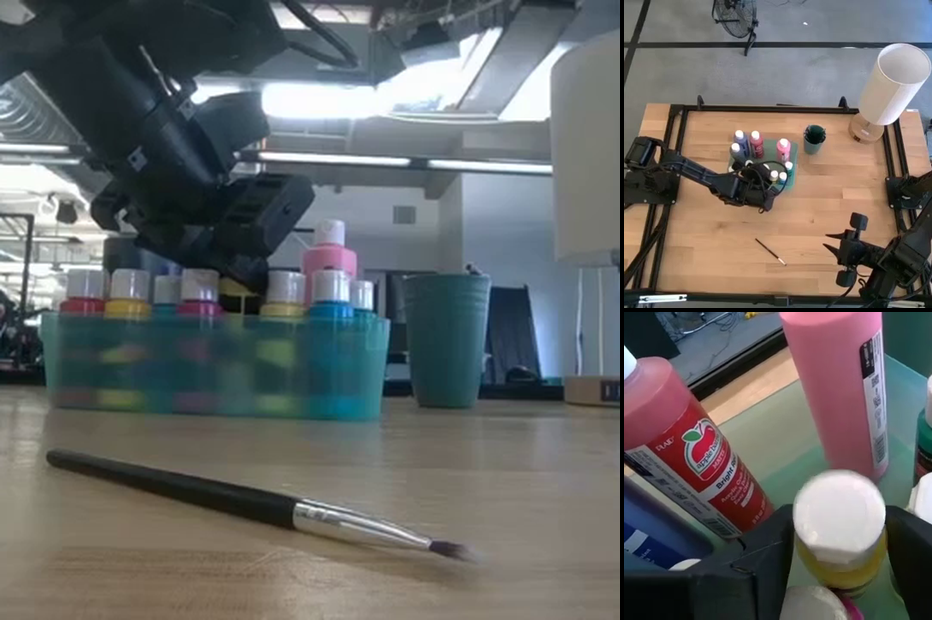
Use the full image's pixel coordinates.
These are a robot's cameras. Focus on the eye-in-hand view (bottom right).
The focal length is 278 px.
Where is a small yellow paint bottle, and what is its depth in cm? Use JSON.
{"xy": [841, 529], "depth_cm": 8.9}
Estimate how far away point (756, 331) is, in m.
2.34
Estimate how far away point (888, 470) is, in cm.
22.4
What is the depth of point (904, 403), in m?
0.20
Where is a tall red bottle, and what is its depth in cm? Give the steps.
Position in the image: (673, 440)
Opposite edges: (624, 463), (684, 385)
Size in pixels = √((684 - 624)² + (463 - 385)²) = 98 px
Real size ≈ 4.7 cm
Distance = focal length · real size / size in pixels = 278 · 4.7 / 98 = 13.3 cm
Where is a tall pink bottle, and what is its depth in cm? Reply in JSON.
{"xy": [841, 381], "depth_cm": 14.2}
